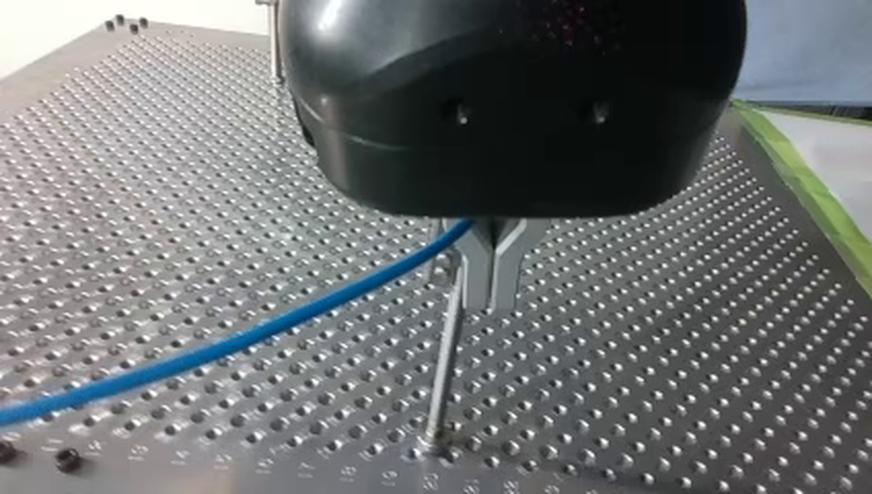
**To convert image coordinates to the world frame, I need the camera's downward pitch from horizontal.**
33 degrees

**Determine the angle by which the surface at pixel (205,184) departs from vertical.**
90 degrees

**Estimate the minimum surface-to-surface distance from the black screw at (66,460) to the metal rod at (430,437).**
0.158 m

